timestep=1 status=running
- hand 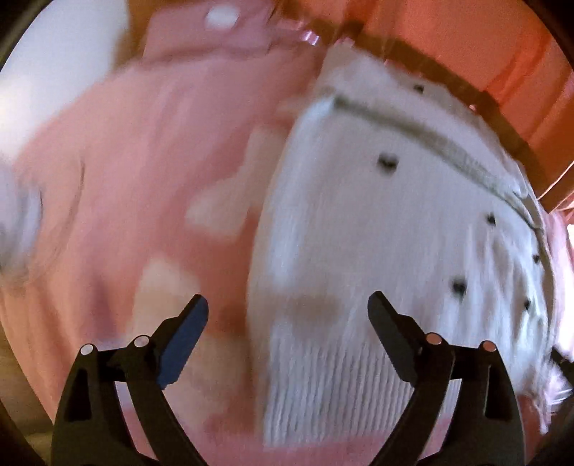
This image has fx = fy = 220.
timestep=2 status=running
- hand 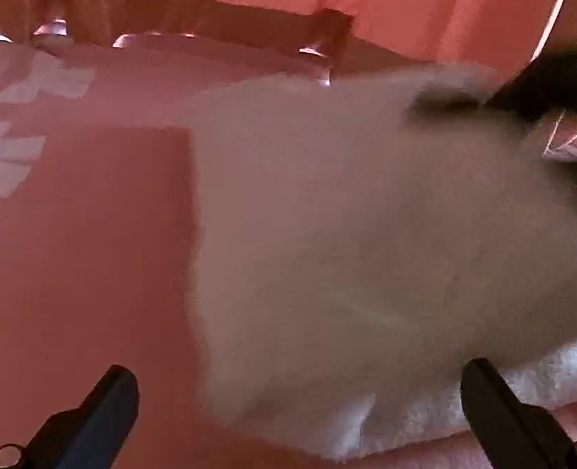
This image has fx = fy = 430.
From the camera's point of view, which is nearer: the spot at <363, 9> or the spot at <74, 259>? The spot at <74, 259>
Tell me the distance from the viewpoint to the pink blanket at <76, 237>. 8.9 inches
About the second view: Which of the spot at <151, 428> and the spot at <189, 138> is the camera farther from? The spot at <189, 138>
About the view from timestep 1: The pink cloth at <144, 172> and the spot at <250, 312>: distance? 5.8 inches
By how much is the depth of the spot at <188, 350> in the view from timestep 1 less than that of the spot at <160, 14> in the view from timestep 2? 13.8 inches
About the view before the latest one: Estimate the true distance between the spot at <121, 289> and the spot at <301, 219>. 5.4 inches
